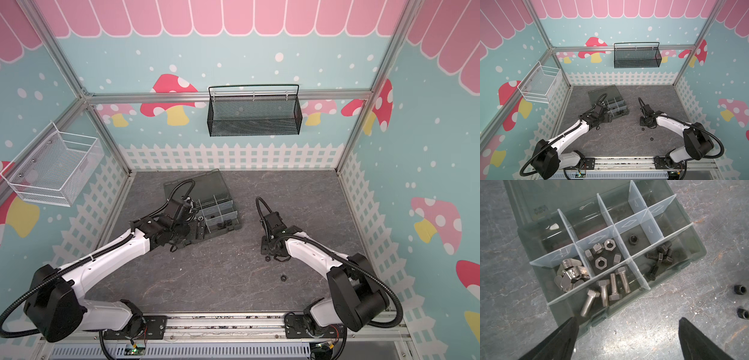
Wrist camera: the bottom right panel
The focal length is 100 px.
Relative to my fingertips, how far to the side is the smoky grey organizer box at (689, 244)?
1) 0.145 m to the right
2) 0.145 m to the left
1)
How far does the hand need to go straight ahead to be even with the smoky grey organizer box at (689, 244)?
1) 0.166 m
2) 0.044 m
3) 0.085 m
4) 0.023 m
1)
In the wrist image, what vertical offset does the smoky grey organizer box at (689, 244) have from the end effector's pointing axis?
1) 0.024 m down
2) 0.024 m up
2)
